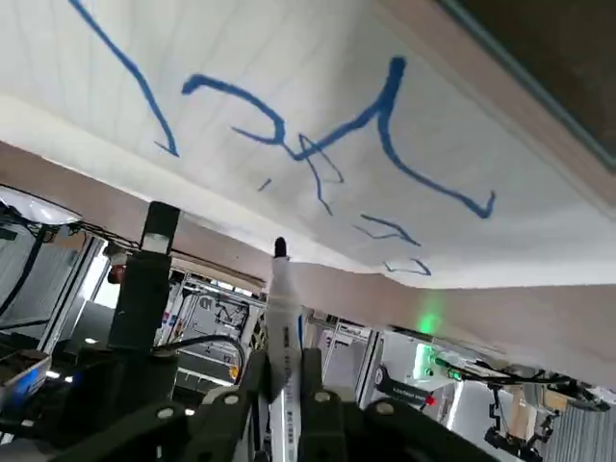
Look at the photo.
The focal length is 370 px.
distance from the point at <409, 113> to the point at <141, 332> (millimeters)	223
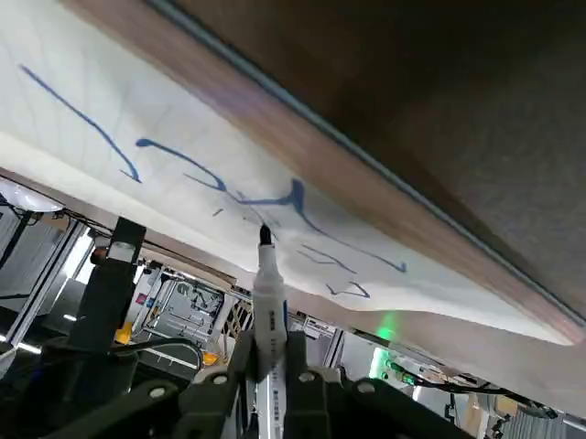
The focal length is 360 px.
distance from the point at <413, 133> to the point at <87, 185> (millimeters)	177
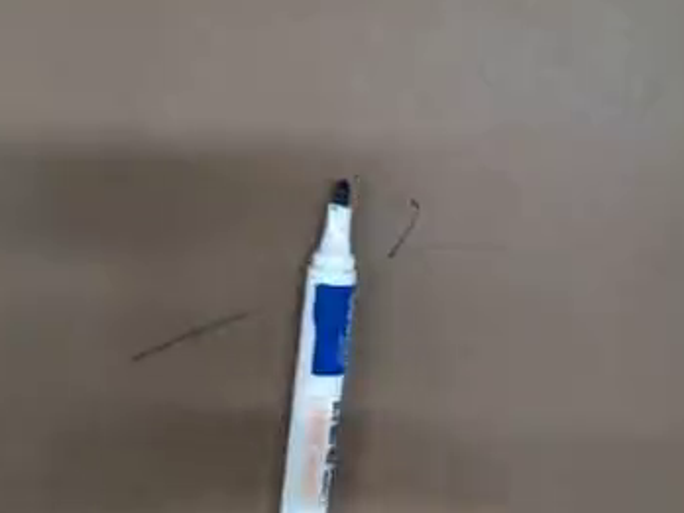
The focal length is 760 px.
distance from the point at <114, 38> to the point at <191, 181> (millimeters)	47
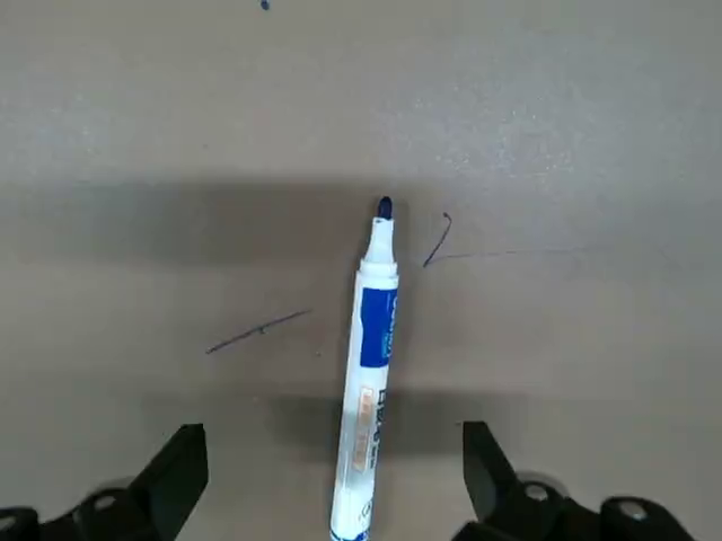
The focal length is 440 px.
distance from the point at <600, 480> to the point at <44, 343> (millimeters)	226
